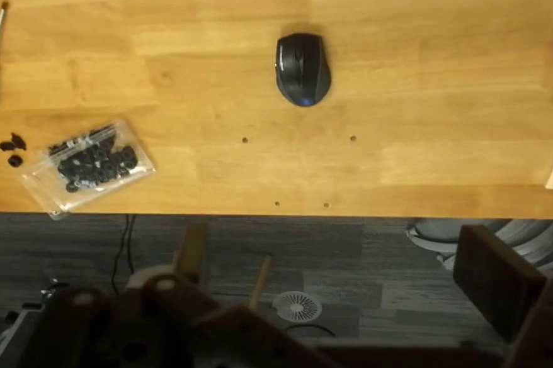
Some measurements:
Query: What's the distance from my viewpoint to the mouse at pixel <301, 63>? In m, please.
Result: 0.584
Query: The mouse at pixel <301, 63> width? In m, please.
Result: 0.068
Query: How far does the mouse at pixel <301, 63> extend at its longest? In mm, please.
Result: 98
